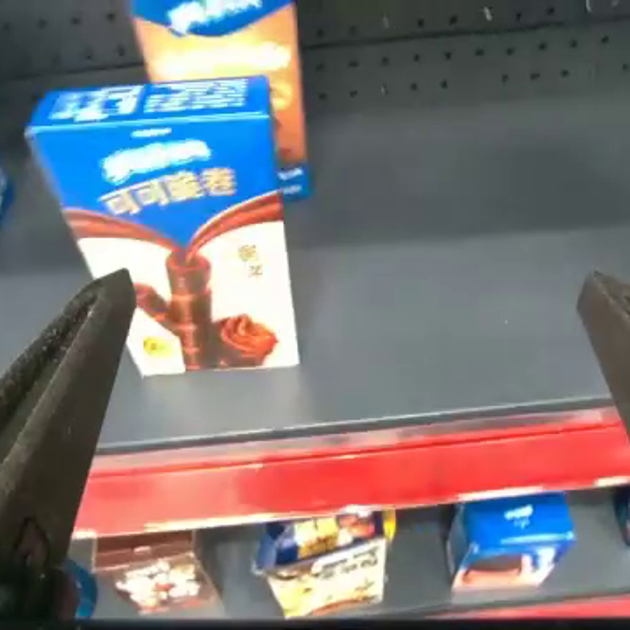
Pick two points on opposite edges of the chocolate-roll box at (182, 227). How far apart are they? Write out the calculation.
Real span: about 8.0 cm
Edge pixels: (76, 238), (283, 217)
Span in pixels = sqrt((283 - 76)^2 + (238 - 217)^2) = 208 px
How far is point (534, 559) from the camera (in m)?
0.517
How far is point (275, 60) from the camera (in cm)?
29.0
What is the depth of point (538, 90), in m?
0.413
